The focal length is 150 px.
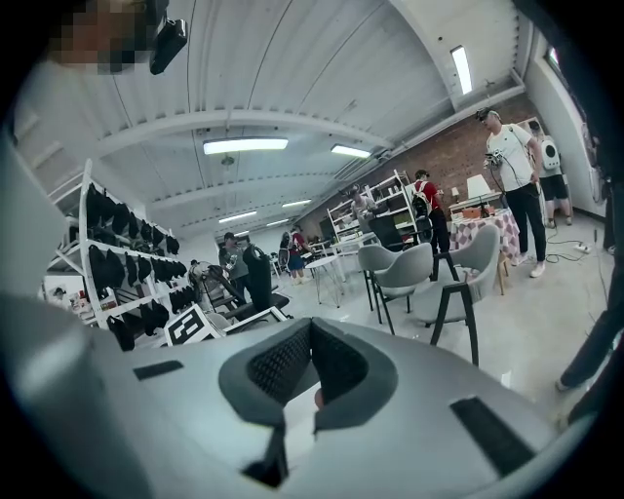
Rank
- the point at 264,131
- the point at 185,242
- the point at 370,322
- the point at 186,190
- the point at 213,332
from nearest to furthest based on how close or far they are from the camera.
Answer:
1. the point at 213,332
2. the point at 370,322
3. the point at 264,131
4. the point at 186,190
5. the point at 185,242

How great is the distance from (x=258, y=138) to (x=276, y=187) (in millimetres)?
2329

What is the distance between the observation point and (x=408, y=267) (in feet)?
2.654

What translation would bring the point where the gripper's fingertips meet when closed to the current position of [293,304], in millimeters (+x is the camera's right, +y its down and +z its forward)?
(-302, 996, 2394)

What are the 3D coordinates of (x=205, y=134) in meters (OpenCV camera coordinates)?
(-1.426, -1.494, 1.428)

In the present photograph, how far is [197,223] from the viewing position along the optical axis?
151.56 inches

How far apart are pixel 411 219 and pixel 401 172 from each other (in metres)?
1.376

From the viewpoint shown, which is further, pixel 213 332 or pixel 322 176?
pixel 322 176

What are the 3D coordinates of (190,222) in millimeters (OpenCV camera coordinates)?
(-3686, -709, 3713)

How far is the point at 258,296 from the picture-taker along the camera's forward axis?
44.13 inches

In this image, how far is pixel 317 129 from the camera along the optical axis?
198.5 cm

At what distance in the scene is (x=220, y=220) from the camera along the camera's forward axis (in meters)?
3.689

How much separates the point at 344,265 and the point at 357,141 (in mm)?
3098

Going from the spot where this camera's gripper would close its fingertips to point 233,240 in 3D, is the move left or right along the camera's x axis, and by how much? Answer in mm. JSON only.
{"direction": "left", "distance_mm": 1344}

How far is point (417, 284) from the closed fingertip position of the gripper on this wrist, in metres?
1.144

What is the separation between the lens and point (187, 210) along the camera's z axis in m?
3.005

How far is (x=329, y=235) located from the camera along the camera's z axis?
4.764 metres

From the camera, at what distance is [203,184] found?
2.470 meters

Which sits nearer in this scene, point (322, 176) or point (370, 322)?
point (370, 322)

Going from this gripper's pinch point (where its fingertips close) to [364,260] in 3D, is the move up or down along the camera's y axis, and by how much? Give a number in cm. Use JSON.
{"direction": "down", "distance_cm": 9.0}

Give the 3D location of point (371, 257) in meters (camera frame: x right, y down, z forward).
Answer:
(0.552, 0.109, 1.275)

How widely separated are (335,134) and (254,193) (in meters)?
2.510

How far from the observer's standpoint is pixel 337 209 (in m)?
4.564

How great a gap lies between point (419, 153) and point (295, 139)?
3027 millimetres

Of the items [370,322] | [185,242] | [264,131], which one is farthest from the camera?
[185,242]

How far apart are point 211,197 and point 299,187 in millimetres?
2488

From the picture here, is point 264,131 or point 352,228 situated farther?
point 352,228
